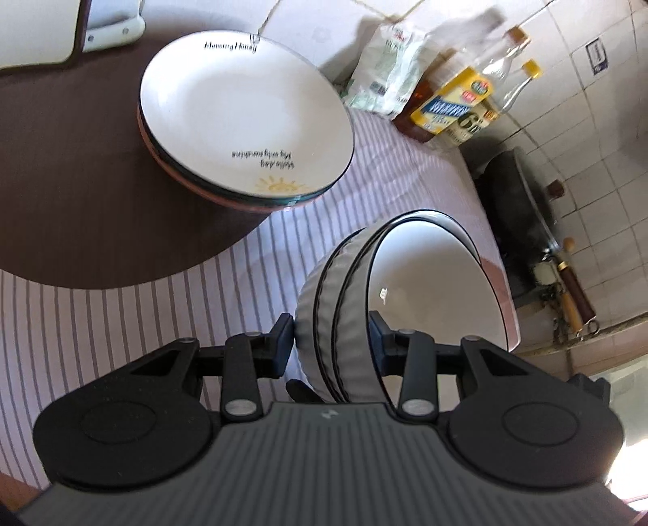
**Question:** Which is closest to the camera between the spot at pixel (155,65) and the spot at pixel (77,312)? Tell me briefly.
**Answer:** Going with the spot at pixel (77,312).

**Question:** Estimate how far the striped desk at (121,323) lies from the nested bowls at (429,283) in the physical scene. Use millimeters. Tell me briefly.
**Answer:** The distance is about 202mm.

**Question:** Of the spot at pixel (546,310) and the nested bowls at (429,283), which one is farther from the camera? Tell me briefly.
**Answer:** It's the spot at pixel (546,310).

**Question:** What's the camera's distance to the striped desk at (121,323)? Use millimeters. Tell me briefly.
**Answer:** Estimated at 163mm.

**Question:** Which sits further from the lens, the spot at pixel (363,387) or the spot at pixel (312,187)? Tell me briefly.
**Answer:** It would be the spot at pixel (312,187).

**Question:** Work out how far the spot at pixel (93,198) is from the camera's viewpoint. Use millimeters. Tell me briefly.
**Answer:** Approximately 173mm.

